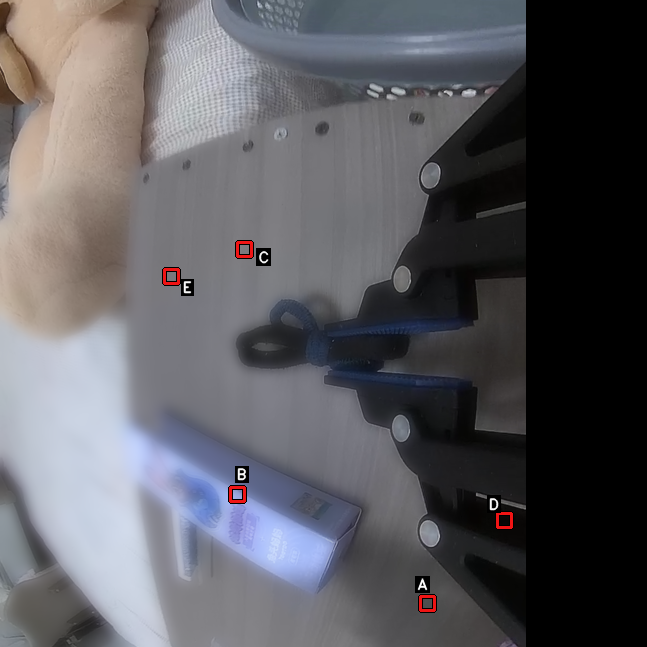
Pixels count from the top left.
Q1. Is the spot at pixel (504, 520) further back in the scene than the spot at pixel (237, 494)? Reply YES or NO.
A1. NO

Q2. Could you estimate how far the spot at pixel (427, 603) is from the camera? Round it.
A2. 12 cm or so.

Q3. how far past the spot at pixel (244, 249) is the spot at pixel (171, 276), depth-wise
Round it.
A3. By about 3 cm.

